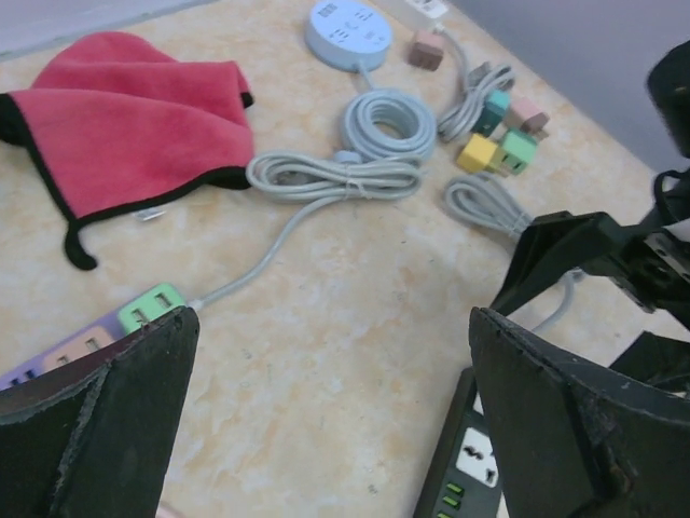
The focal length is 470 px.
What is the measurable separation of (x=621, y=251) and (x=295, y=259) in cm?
26.2

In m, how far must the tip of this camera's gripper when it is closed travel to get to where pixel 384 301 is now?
0.30

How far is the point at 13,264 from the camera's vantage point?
1.198 ft

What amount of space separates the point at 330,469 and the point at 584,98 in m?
0.69

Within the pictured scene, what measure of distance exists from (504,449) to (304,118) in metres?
0.47

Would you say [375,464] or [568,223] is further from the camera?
[375,464]

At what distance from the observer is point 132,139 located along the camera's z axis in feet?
1.39

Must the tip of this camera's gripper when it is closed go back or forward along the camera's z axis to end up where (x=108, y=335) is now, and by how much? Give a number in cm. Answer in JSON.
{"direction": "forward", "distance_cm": 14.3}

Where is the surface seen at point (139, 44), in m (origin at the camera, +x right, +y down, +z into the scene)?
(-0.219, -0.228, 0.486)

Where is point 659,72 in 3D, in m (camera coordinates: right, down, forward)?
(0.187, -0.111, 0.280)

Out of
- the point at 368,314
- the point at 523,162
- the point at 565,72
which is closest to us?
the point at 368,314

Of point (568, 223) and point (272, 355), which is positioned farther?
point (272, 355)

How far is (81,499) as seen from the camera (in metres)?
0.08

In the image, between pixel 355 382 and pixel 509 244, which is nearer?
pixel 355 382

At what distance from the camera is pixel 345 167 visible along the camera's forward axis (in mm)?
448

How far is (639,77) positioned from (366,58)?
0.41m

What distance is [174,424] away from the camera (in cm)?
12.8

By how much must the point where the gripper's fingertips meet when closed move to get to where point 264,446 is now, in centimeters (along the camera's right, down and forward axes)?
(-5.7, 12.3, 20.4)

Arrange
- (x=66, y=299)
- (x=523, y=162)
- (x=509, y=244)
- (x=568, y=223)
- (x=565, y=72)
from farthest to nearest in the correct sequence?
(x=565, y=72), (x=523, y=162), (x=509, y=244), (x=66, y=299), (x=568, y=223)

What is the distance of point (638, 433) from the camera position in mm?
69

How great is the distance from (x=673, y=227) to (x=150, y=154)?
1.341 ft

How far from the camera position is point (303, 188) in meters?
0.44

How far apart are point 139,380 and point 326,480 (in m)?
0.29

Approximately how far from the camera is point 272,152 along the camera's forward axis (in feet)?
1.40

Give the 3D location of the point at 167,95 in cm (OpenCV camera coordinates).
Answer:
(-17.6, -16.1, 45.3)

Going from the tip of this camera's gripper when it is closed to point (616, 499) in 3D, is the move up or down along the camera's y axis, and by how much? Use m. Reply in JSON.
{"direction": "down", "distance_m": 0.019}

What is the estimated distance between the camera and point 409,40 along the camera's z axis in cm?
65.7
